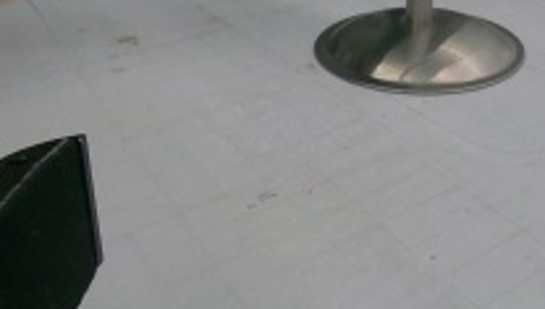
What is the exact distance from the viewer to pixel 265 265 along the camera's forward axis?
234 millimetres

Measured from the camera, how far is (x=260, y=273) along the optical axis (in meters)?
0.231

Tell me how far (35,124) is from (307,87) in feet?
0.551

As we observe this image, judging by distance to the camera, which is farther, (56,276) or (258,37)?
(258,37)

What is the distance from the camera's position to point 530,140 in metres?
0.296

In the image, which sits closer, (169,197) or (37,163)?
(37,163)

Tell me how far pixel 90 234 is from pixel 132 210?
184mm

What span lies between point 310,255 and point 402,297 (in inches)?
1.65

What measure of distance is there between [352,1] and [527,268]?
0.332 meters

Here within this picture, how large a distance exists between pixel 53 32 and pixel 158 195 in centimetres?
26.7

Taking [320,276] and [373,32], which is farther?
[373,32]

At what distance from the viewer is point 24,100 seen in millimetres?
379

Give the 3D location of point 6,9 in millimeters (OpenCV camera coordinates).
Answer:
(-249, -137, 543)

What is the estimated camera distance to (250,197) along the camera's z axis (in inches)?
10.74

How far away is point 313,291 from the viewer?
0.220 m

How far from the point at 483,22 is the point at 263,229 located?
259 mm

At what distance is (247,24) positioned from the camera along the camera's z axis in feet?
1.537

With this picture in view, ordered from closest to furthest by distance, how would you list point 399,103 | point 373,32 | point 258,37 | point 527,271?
point 527,271 < point 399,103 < point 373,32 < point 258,37

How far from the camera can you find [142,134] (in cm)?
32.9

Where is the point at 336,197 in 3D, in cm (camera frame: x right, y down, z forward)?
(3.0, 2.0, 26.8)

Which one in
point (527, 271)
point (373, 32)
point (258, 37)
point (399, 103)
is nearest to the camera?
point (527, 271)

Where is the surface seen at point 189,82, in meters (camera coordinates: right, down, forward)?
(-0.055, -0.049, 0.384)

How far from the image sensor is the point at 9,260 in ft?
0.227
